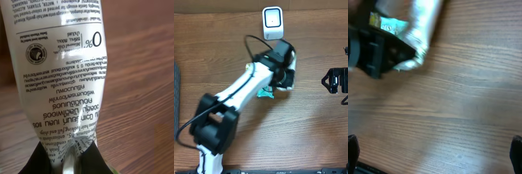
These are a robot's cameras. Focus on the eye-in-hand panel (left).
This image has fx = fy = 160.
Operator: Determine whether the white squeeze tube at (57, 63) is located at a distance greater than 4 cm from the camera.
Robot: Yes.
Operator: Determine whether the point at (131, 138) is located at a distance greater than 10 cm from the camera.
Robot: Yes.
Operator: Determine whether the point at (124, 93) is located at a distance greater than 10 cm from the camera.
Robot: Yes.
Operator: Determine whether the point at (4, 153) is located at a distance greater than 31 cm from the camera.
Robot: No.
